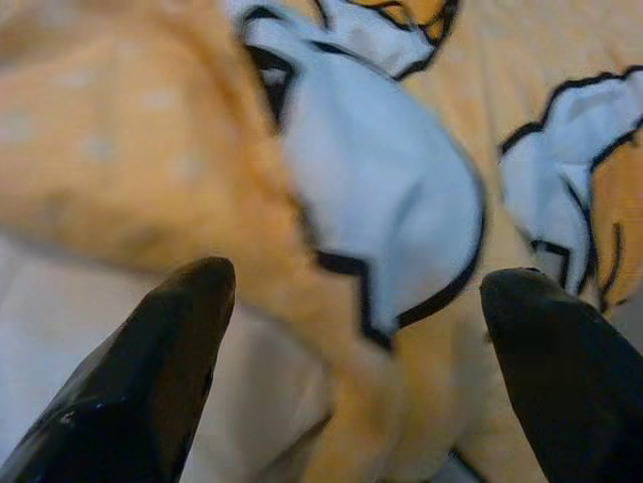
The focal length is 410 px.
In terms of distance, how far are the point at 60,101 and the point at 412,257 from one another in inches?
4.83

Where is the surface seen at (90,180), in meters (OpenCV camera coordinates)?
(-0.073, -0.019, 0.126)

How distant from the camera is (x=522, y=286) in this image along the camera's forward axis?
0.087 meters

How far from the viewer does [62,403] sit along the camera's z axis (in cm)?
5.8

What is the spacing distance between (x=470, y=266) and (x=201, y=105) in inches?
4.23

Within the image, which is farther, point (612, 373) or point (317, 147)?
point (317, 147)

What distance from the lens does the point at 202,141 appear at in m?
0.128

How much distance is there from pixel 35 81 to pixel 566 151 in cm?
27.1

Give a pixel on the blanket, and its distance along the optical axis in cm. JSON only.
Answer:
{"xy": [383, 220], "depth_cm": 12.9}

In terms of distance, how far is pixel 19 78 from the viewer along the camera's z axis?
0.415 ft

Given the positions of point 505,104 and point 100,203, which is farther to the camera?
point 505,104

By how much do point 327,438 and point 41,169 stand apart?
13.3cm

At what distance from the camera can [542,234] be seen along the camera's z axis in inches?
9.21

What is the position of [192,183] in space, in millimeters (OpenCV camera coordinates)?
(-41, -18, 127)

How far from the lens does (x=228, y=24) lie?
13.1cm

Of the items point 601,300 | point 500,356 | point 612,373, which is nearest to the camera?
point 612,373

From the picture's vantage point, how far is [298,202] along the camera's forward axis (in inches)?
4.82

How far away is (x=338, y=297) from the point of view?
12.9 centimetres
